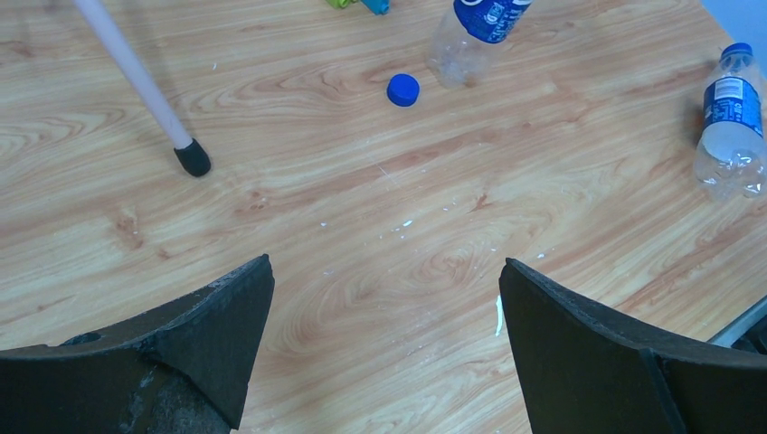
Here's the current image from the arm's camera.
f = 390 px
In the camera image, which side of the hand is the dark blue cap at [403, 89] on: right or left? Right.
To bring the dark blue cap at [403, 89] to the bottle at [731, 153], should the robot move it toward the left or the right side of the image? Right.
